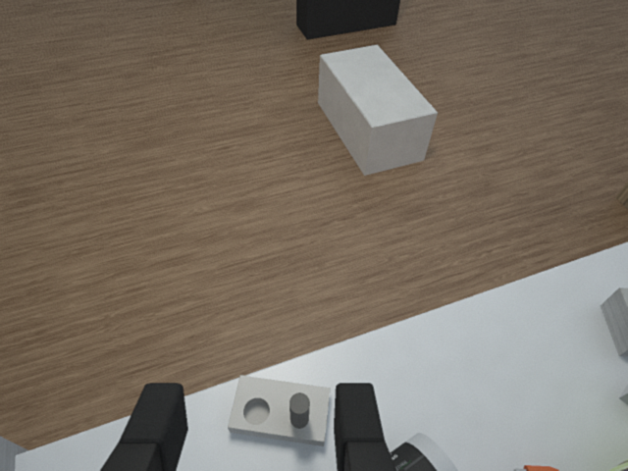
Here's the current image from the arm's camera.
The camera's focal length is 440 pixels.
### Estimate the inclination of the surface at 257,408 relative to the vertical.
89 degrees

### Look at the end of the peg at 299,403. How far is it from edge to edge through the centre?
1.8 cm

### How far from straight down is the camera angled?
38 degrees

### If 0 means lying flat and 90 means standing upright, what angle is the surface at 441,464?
4 degrees

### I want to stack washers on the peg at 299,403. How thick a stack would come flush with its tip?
4.6 cm

